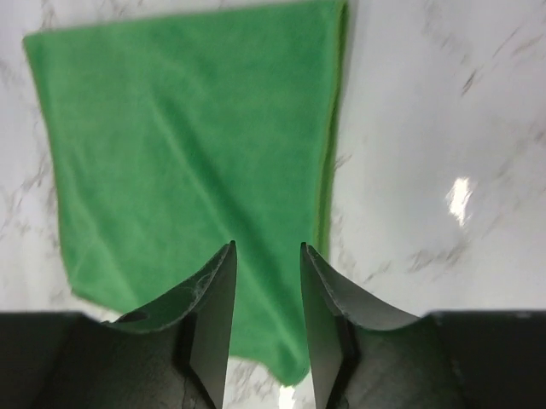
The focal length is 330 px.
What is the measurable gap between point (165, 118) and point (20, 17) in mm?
200

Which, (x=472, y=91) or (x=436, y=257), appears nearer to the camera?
(x=472, y=91)

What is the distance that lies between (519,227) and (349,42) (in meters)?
0.150

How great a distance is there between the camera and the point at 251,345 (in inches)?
11.60

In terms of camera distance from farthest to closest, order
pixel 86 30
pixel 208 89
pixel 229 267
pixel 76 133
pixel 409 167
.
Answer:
1. pixel 76 133
2. pixel 86 30
3. pixel 208 89
4. pixel 409 167
5. pixel 229 267

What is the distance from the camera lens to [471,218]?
0.657ft

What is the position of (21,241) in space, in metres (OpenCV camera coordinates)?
(-0.315, 0.046, 0.416)

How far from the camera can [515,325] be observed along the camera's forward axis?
0.034 metres

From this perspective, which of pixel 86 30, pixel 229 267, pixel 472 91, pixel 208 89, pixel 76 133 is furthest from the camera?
pixel 76 133

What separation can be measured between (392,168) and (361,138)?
28mm

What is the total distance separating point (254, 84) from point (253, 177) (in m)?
0.066

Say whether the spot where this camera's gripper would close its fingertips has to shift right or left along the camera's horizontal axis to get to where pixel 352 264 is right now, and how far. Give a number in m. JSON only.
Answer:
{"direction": "right", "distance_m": 0.060}

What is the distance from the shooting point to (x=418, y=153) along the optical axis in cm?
20.5

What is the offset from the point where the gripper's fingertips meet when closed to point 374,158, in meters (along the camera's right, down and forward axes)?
(0.068, -0.051, 0.067)

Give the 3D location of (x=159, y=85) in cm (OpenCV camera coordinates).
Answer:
(-9.3, -9.9, 27.4)

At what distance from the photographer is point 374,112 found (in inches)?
8.27

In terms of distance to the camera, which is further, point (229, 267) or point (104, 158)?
point (104, 158)

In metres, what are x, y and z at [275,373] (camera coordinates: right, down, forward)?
(0.003, 0.147, 0.291)

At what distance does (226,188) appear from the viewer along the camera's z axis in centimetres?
26.2

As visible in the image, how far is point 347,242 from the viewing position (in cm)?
23.7

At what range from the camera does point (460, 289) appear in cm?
21.2

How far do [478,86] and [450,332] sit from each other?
0.197m

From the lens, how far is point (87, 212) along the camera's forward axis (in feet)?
1.144

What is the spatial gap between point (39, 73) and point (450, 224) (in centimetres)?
39.4

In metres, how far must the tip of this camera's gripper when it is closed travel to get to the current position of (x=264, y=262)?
0.114

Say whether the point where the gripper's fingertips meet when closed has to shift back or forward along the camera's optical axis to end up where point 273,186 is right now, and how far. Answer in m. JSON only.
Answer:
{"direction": "forward", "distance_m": 0.096}

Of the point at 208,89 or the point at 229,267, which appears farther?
the point at 208,89
